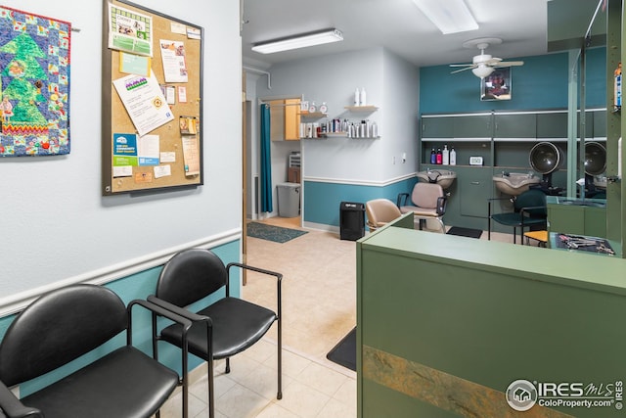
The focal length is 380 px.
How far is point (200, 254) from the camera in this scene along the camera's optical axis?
209cm

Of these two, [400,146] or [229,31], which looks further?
[400,146]

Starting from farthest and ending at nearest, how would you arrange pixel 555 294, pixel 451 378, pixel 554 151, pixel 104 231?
pixel 554 151 > pixel 104 231 > pixel 451 378 > pixel 555 294

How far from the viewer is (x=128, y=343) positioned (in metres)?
1.75

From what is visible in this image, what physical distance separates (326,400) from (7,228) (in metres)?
1.71

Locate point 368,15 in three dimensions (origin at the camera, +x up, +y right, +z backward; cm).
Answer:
(203, 58, -396)

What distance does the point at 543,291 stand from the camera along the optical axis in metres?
1.05

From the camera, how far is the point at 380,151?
5426 millimetres

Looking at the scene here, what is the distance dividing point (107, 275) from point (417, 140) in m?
5.85

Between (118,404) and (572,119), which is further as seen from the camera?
(572,119)

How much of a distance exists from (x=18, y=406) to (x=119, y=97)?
48.9 inches

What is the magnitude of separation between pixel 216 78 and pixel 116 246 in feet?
3.58

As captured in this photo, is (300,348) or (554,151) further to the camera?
(554,151)

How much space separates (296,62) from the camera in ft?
19.8

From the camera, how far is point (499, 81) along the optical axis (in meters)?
5.73

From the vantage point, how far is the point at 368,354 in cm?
140

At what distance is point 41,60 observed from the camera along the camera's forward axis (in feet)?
4.69

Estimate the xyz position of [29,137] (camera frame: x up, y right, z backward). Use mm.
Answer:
(267, -1061, -1416)

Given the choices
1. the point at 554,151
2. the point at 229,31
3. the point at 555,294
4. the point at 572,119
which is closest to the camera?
the point at 555,294

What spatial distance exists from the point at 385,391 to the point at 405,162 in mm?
5201

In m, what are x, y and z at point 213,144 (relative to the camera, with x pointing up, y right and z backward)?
(0.38, -0.59, -2.24)

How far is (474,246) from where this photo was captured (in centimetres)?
129

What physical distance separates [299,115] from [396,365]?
5.33 meters
